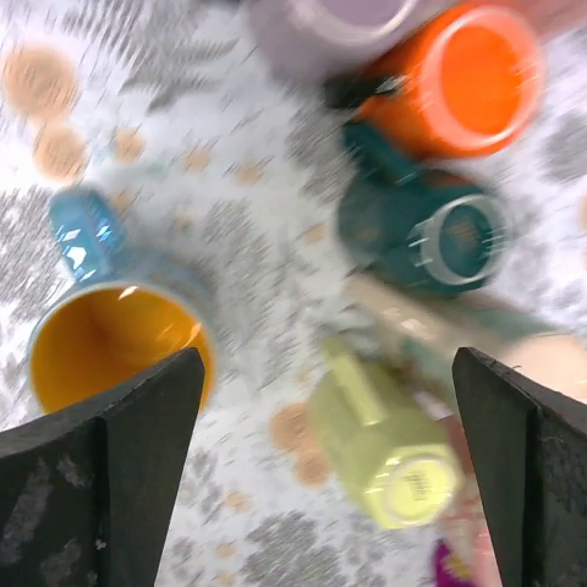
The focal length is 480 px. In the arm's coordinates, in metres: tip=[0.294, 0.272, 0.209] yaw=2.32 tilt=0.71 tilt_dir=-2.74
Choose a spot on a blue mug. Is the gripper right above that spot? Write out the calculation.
Blue mug: pixel (136, 306)
Spot straight below the gripper: (248, 268)
Error right in the image ≈ -0.076 m
Error up in the image ≈ -0.021 m
Image right, in the arm's axes = (cos(yaw), sin(yaw)) = (cos(2.32), sin(2.32)) = (-0.681, 0.732)
Image up, in the arm's axes = (-sin(yaw), cos(yaw)) = (-0.732, -0.681)
Move = error right × image right + error up × image up = -0.076 × (-0.681, 0.732) + (-0.021) × (-0.732, -0.681) = (0.067, -0.041) m
Target = tip + move = (0.294, 0.272) + (0.067, -0.041) = (0.361, 0.231) m
Distance to move = √(0.067² + (-0.041)²) = 0.079 m
Lined up (within 0.02 m)? 0.079 ≥ 0.02, so no
